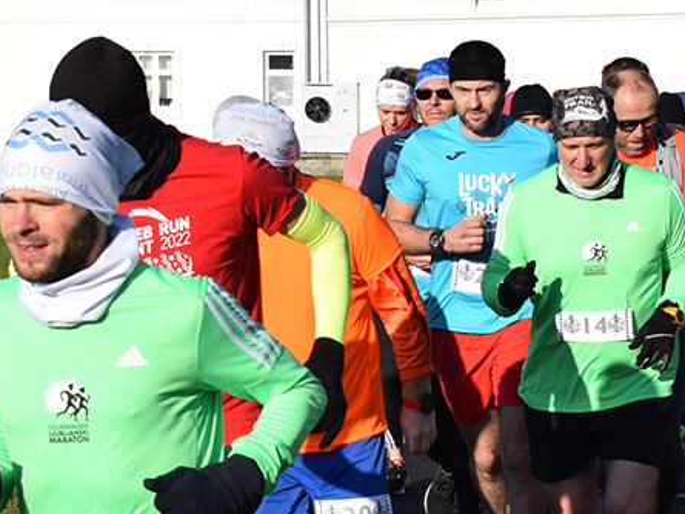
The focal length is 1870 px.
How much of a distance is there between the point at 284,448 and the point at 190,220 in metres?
1.74

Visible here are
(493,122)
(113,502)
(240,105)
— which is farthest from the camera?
(493,122)

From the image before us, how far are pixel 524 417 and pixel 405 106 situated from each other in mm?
3230

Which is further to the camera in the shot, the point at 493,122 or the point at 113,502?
the point at 493,122

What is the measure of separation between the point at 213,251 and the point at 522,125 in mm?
2957

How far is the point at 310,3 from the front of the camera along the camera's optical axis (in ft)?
170

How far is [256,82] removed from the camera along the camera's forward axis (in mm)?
52728

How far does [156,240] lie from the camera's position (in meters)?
5.48

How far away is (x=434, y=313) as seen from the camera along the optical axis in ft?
26.9

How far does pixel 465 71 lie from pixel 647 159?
3.96 ft

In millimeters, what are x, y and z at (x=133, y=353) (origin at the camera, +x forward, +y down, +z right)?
(3841, 197, -423)

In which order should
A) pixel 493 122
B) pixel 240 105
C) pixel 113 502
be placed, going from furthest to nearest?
pixel 493 122, pixel 240 105, pixel 113 502

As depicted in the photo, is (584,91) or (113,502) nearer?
(113,502)

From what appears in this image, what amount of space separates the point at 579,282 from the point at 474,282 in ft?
3.94

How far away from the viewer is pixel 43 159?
377 centimetres

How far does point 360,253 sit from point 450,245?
52 centimetres

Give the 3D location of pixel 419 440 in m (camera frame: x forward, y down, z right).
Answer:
(7.39, 0.73, 0.30)

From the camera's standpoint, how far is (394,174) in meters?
8.57

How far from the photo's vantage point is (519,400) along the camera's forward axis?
7.47 m

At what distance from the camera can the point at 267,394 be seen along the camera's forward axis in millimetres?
4023

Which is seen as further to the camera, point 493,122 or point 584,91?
point 493,122

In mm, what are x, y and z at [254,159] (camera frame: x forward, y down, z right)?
(5733, -293, -262)

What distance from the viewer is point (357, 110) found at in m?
50.8
